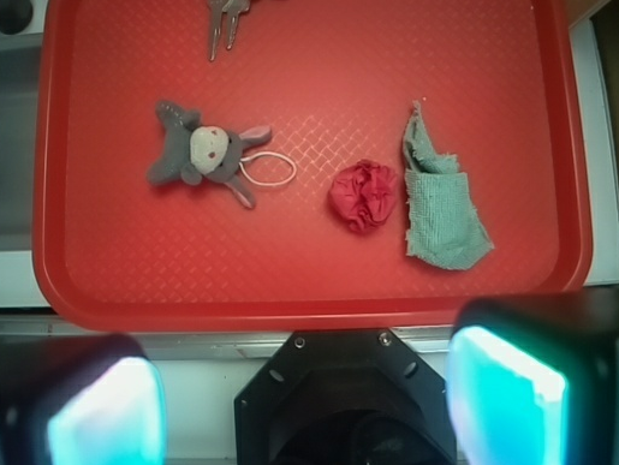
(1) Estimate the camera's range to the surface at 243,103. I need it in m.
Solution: 0.296 m
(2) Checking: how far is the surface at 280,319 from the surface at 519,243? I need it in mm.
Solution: 186 mm
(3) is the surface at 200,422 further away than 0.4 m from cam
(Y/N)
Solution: N
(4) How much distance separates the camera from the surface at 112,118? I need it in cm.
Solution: 29.4 cm
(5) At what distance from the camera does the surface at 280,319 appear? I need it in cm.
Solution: 27.6 cm
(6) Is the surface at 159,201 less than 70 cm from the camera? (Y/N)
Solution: Y
